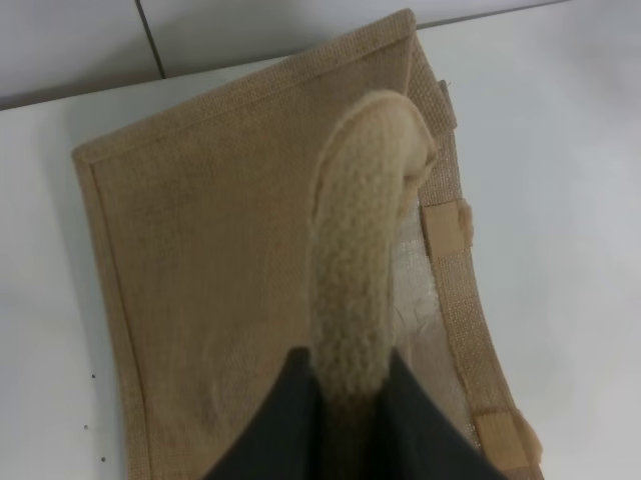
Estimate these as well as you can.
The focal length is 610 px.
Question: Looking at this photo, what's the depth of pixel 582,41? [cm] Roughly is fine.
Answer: Pixel 582,41 sits about 43 centimeters away.

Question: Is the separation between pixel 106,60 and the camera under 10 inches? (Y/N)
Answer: N

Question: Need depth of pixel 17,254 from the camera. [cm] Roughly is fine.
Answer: Approximately 42 centimeters.

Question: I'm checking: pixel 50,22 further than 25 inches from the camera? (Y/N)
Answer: N

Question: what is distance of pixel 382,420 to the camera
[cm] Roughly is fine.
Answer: 10 centimeters, roughly.

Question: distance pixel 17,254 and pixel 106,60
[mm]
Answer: roughly 155 millimeters

